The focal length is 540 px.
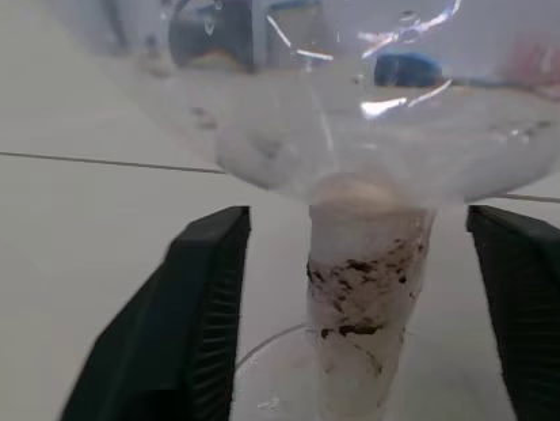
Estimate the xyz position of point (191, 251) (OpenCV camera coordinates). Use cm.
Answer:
(-1.4, 0.7, 8.8)

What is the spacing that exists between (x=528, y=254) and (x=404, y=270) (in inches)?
0.74

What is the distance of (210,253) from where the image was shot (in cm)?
8.9

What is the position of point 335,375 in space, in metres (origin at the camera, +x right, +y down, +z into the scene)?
(0.011, 0.032, 0.104)

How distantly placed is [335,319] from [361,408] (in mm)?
32

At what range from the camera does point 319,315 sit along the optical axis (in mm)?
93

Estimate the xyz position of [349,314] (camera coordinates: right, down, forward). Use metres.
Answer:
(0.012, 0.017, 0.089)

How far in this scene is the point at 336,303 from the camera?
8.9 cm

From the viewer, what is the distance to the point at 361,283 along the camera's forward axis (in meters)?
0.086

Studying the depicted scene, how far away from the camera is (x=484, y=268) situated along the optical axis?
10.1cm

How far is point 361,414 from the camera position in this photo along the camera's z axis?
11.5 cm

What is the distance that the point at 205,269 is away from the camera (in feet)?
0.284

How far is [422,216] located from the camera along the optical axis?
8.0 centimetres

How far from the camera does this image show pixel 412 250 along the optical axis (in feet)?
0.272
